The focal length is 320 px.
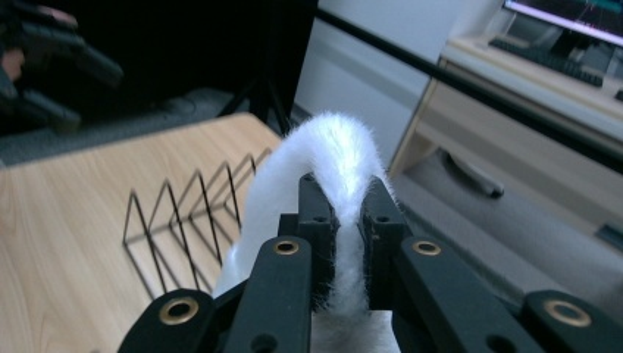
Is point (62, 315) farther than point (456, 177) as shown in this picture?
No

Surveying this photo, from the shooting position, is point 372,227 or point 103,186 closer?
point 372,227

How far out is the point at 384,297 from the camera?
3.21 inches

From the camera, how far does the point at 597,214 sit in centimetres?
112.2

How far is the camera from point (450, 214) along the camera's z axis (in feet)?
5.26

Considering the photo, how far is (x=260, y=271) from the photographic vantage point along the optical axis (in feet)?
0.20

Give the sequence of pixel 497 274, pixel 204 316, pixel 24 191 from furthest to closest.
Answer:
pixel 497 274 → pixel 24 191 → pixel 204 316

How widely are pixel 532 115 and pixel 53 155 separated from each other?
1788 millimetres

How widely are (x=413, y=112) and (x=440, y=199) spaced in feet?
1.67

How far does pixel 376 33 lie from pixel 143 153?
1202 millimetres

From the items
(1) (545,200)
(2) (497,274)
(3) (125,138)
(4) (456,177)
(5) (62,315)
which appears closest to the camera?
(5) (62,315)

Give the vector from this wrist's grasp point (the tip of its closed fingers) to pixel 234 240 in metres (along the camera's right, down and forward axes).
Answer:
(-0.125, 0.091, 0.372)

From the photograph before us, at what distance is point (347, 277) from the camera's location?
85 mm

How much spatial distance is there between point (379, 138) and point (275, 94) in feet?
1.89

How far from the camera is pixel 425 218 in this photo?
5.036 feet

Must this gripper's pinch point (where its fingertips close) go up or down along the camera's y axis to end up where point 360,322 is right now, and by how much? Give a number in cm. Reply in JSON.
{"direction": "down", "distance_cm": 3.3}

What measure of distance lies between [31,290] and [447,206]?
1.63m

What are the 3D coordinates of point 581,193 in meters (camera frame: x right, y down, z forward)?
(0.968, 0.062, 1.135)

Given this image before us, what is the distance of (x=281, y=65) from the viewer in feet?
5.27

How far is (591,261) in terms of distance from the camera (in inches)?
61.12

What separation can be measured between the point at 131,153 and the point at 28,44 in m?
0.31

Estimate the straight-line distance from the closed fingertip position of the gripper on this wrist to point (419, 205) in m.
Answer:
1.58

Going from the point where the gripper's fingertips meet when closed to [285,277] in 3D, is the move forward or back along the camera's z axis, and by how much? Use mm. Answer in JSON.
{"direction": "back", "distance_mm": 52}

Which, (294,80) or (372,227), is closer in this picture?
(372,227)

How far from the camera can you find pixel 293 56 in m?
1.58

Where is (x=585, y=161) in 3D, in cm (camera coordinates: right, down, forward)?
(94.9, -5.2, 109.5)

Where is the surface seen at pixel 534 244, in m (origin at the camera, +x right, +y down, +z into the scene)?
(1.092, 0.336, 1.551)
